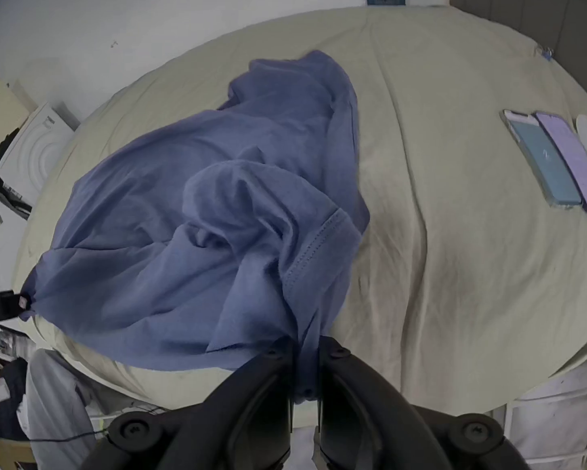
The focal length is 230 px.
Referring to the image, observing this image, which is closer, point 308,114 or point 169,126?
point 308,114

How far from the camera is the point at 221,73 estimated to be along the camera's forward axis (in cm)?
38.7

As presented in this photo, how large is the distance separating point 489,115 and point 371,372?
1.023 feet

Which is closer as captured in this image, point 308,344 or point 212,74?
point 308,344

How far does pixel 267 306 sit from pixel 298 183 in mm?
78

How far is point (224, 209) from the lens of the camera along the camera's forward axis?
6.23 inches

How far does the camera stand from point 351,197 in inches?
7.05

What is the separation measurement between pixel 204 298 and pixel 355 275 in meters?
0.113

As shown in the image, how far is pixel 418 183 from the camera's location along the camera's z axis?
17.5cm

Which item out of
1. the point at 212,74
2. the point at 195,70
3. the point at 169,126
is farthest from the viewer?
the point at 195,70

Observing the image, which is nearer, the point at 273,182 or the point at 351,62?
the point at 273,182

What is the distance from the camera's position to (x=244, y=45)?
46.0 centimetres

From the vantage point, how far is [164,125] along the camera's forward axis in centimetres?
34.3

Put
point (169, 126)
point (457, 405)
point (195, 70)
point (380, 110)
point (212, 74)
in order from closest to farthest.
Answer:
1. point (457, 405)
2. point (380, 110)
3. point (169, 126)
4. point (212, 74)
5. point (195, 70)

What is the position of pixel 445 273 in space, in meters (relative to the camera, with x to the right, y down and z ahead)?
(0.109, 0.027, 0.139)

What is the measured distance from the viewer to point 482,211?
5.85 inches

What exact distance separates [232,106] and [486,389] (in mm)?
401

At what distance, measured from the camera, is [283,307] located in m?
0.125

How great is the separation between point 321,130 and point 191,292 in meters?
0.194

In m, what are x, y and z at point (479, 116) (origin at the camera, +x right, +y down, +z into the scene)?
(0.218, -0.145, 0.189)

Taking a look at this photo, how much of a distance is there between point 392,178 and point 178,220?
8.22 inches

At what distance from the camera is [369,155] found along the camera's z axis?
200 millimetres

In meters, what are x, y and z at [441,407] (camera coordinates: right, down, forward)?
(0.097, 0.114, 0.101)
